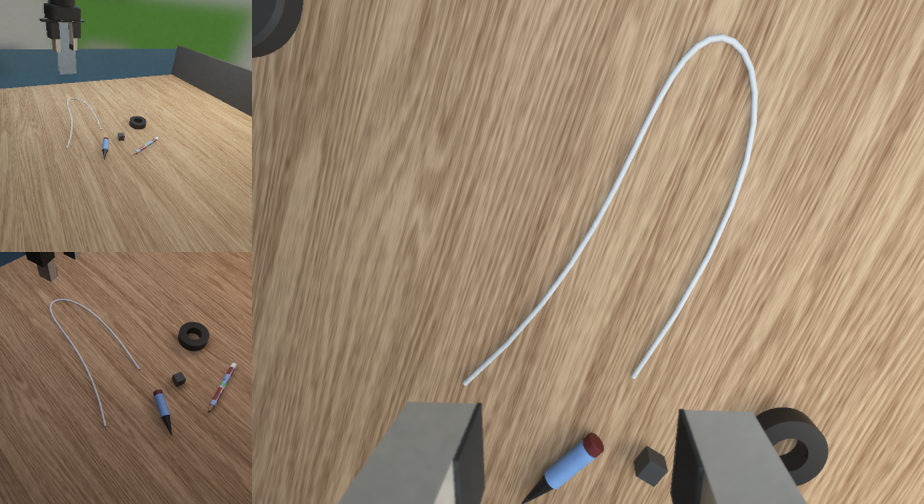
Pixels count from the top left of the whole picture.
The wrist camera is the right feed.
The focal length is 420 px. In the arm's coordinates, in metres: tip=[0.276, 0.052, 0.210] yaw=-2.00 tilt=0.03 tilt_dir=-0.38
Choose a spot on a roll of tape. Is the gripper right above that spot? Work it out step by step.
Roll of tape: at (804, 450)
Going straight down, the gripper lands at: (586, 231)
Gap right in the image ≈ 0.190 m
Gap up in the image ≈ -0.179 m
Image right, in the arm's axes = (cos(yaw), sin(yaw)) = (cos(-2.00), sin(-2.00)) = (-0.416, -0.909)
Image up, in the arm's axes = (-sin(yaw), cos(yaw)) = (0.909, -0.416)
Move = gap right × image right + gap up × image up = 0.190 × (-0.416, -0.909) + (-0.179) × (0.909, -0.416) = (-0.242, -0.098) m
Target = tip + move = (0.276, 0.052) + (-0.242, -0.098) = (0.034, -0.046) m
Length of the move = √((-0.242)² + (-0.098)²) = 0.261 m
Lined up (within 0.02 m)? 0.261 ≥ 0.02, so no
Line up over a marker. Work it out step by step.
Marker: at (567, 466)
Going straight down, the gripper lands at: (586, 231)
Gap right in the image ≈ -0.010 m
Gap up in the image ≈ -0.198 m
Image right, in the arm's axes = (cos(yaw), sin(yaw)) = (cos(-2.00), sin(-2.00)) = (-0.416, -0.909)
Image up, in the arm's axes = (-sin(yaw), cos(yaw)) = (0.909, -0.416)
Move = gap right × image right + gap up × image up = -0.010 × (-0.416, -0.909) + (-0.198) × (0.909, -0.416) = (-0.176, 0.091) m
Target = tip + move = (0.276, 0.052) + (-0.176, 0.091) = (0.100, 0.143) m
Length of the move = √((-0.176)² + 0.091²) = 0.198 m
Lined up already (within 0.02 m)? 0.198 ≥ 0.02, so no
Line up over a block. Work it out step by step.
Block: at (649, 466)
Going straight down, the gripper lands at: (586, 231)
Gap right in the image ≈ 0.059 m
Gap up in the image ≈ -0.194 m
Image right, in the arm's axes = (cos(yaw), sin(yaw)) = (cos(-2.00), sin(-2.00)) = (-0.416, -0.909)
Image up, in the arm's axes = (-sin(yaw), cos(yaw)) = (0.909, -0.416)
Move = gap right × image right + gap up × image up = 0.059 × (-0.416, -0.909) + (-0.194) × (0.909, -0.416) = (-0.201, 0.027) m
Target = tip + move = (0.276, 0.052) + (-0.201, 0.027) = (0.075, 0.079) m
Length of the move = √((-0.201)² + 0.027²) = 0.203 m
Lined up already (within 0.02 m)? 0.203 ≥ 0.02, so no
